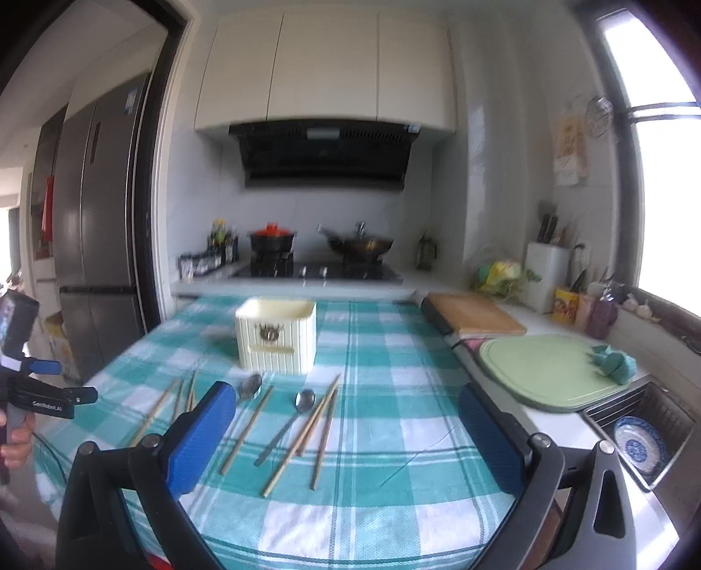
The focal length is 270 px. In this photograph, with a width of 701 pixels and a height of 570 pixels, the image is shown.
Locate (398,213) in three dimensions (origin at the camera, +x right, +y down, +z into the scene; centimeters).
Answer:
(29.9, -51.3, 147.1)

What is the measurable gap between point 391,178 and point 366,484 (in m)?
1.384

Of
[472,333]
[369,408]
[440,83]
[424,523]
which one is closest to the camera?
[424,523]

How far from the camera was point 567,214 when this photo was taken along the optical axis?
74.1 centimetres

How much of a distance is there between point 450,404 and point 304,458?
0.283 m

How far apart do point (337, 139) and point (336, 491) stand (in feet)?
4.482

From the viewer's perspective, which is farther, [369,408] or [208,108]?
[208,108]

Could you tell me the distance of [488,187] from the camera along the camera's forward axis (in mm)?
971

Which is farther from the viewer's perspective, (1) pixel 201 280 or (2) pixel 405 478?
(1) pixel 201 280

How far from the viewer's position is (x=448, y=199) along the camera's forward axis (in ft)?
3.896

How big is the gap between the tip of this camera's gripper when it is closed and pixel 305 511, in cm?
24.4

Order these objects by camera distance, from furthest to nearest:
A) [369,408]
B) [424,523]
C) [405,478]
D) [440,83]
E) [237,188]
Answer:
[237,188] → [440,83] → [369,408] → [405,478] → [424,523]

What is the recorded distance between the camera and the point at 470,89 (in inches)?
32.58

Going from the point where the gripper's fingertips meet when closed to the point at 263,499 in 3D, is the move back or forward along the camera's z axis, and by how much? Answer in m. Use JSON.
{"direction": "forward", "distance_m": 0.126}

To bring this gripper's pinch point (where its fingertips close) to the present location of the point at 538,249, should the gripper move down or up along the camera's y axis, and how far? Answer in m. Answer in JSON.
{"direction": "up", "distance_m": 0.231}

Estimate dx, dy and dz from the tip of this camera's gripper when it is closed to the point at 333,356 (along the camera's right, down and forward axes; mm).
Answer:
(-31, 88, 498)

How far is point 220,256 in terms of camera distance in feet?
4.254

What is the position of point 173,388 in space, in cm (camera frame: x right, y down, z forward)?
(-34.5, 17.1, 44.3)

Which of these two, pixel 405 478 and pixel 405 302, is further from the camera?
pixel 405 302

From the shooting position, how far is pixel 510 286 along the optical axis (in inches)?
34.05

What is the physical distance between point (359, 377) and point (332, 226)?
111.5 centimetres

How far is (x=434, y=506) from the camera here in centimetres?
25.1

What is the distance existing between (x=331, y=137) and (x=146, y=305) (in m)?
1.153

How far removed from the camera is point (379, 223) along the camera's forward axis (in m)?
1.487

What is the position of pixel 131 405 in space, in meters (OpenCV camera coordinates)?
(-0.408, 0.194, 0.365)

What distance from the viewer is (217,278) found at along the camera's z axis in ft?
3.539

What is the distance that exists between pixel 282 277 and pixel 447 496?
1.017 m
